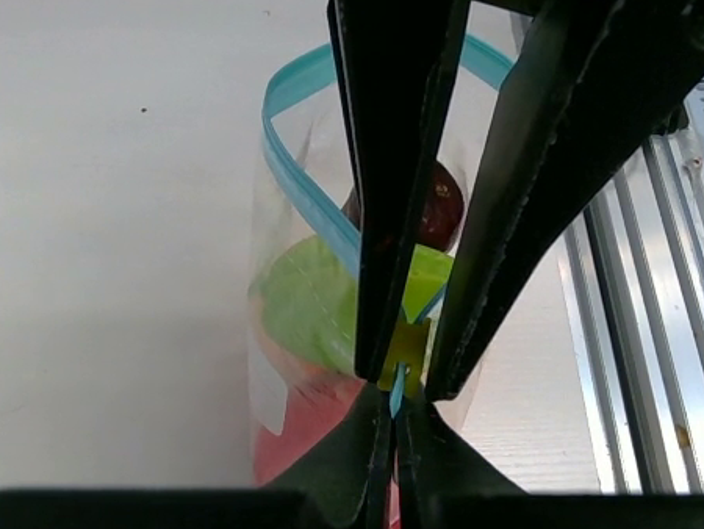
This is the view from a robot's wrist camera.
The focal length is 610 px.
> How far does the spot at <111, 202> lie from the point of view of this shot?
37.1 cm
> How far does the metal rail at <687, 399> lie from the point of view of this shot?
34.8 cm
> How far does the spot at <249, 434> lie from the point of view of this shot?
31.5 cm
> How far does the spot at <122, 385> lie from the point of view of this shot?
32.1 cm
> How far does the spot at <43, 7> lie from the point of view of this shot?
43.5 cm
